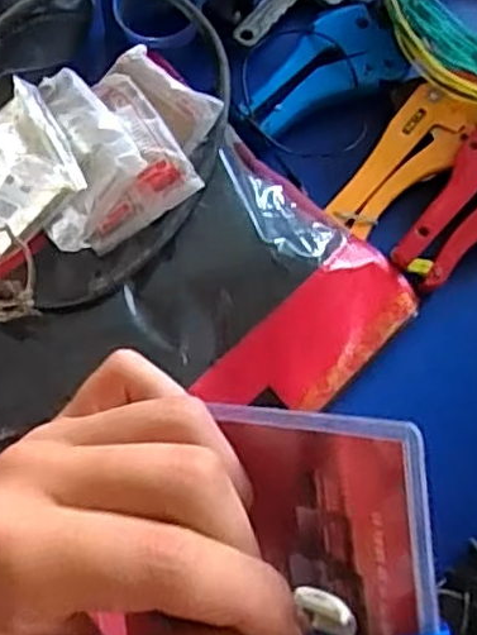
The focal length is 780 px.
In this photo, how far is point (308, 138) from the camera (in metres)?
0.682

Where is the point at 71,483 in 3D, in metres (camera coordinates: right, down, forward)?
(-0.043, 0.042, 0.205)

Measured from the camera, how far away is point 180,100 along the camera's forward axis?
1.952ft

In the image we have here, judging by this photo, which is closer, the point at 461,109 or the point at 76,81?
the point at 76,81

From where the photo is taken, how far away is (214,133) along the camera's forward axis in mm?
624

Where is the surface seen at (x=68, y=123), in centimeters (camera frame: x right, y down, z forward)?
(-12.7, -14.5, 56.5)

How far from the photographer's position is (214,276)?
1.981ft

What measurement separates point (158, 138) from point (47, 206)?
0.102 meters

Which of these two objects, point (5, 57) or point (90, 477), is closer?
point (90, 477)

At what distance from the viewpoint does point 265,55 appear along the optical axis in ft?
2.333

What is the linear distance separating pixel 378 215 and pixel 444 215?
0.175 feet

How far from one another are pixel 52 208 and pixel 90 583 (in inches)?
16.10

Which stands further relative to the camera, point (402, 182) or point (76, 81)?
point (402, 182)

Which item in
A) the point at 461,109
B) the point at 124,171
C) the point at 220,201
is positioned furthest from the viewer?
the point at 461,109

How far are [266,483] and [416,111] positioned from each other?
534 millimetres

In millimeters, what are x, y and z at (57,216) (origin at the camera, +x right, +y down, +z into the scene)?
(-139, -77, 586)

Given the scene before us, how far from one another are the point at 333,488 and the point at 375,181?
1.604 ft

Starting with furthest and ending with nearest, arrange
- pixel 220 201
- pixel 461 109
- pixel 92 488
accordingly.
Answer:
pixel 461 109
pixel 220 201
pixel 92 488

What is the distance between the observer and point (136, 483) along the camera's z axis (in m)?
0.201

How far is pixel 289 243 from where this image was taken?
620 mm

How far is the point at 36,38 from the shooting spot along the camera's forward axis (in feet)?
2.184

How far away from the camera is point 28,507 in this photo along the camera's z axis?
19.9 centimetres

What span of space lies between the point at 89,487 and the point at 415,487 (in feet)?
0.263
